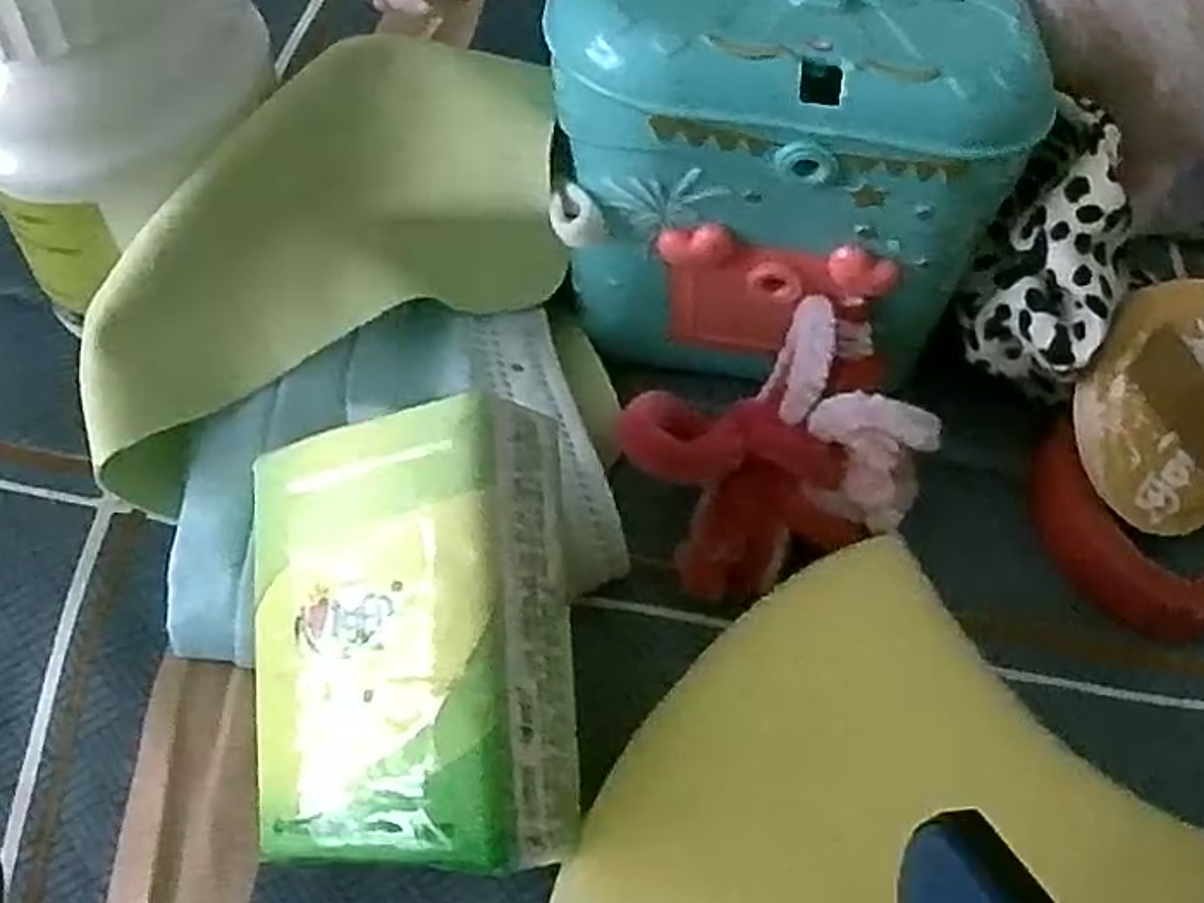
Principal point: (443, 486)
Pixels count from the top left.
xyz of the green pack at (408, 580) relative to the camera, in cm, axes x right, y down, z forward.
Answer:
(-0.5, 0.8, 14.3)
